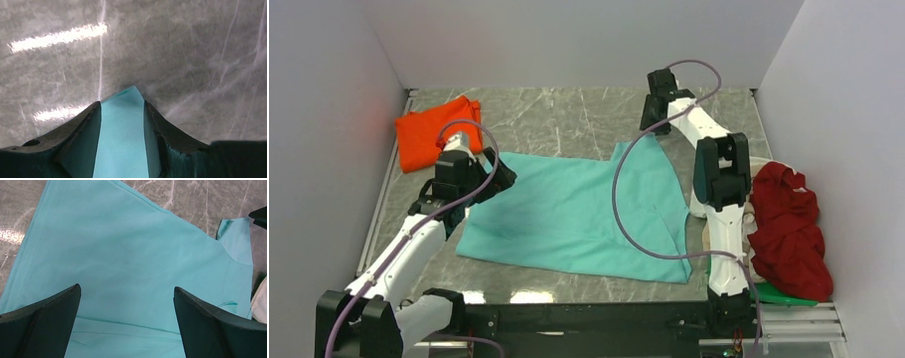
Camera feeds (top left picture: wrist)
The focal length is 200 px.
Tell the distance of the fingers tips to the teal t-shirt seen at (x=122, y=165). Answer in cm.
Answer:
about 7.7 cm
